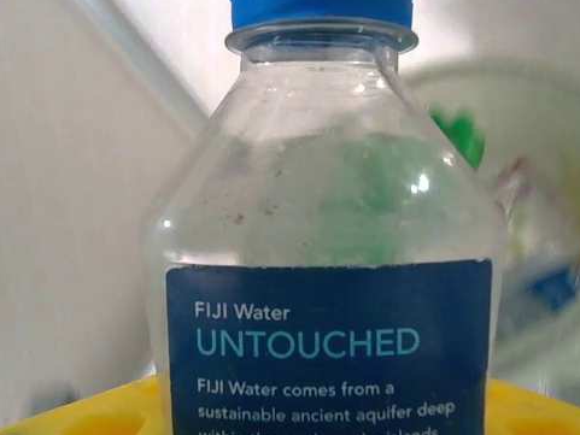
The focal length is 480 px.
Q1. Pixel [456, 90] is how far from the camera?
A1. 368 mm.

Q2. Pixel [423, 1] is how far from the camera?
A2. 530 mm.

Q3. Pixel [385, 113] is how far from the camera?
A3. 69 mm.

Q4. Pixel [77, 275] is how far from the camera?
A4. 729 mm.

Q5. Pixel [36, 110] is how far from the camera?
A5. 682 mm.

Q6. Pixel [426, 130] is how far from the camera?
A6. 71 mm.

